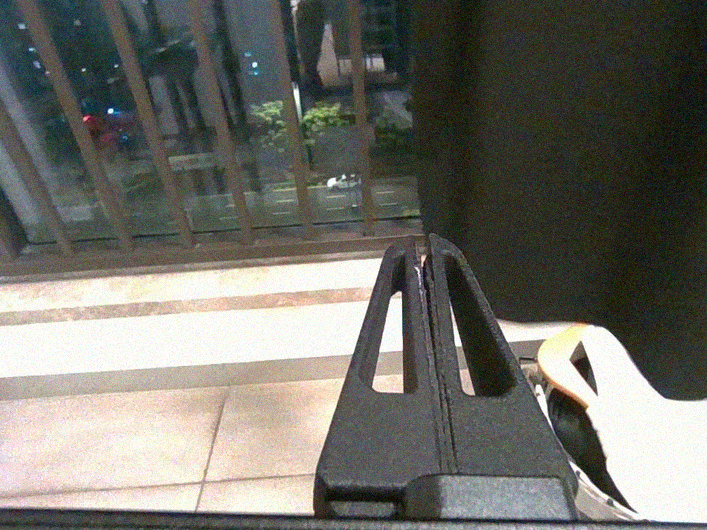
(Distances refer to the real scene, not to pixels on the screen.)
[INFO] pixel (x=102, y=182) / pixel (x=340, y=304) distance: 51.3 centimetres
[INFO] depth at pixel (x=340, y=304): 99.8 centimetres
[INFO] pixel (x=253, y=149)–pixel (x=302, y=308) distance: 32.9 centimetres
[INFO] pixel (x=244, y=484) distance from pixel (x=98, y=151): 68.8 centimetres
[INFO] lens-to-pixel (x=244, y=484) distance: 91.6 centimetres
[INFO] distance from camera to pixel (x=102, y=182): 94.1 centimetres
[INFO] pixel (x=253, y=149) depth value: 93.0 centimetres
